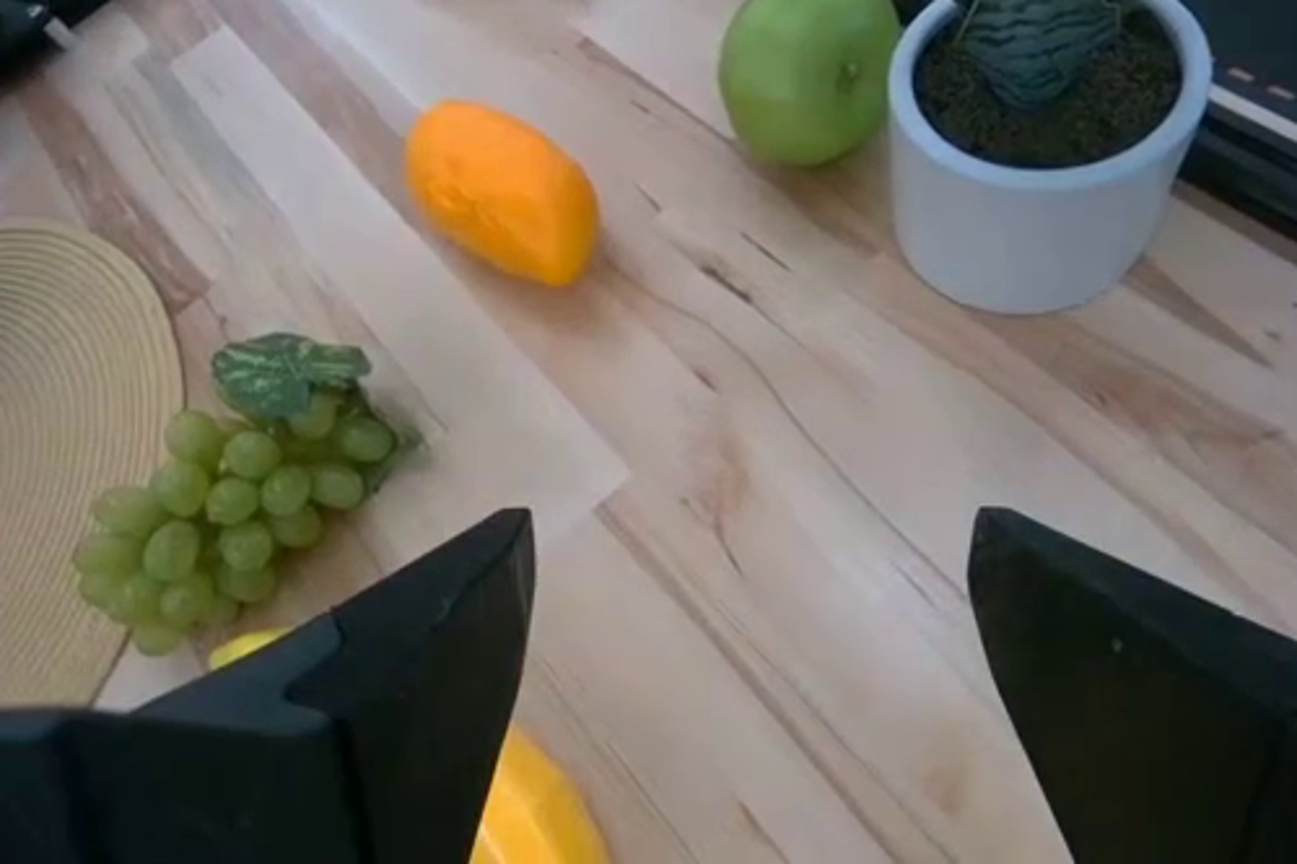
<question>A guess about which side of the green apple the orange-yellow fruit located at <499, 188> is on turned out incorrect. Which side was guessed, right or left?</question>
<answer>Right.</answer>
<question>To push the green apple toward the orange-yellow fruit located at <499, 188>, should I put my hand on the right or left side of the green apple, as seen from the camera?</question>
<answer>Right.</answer>
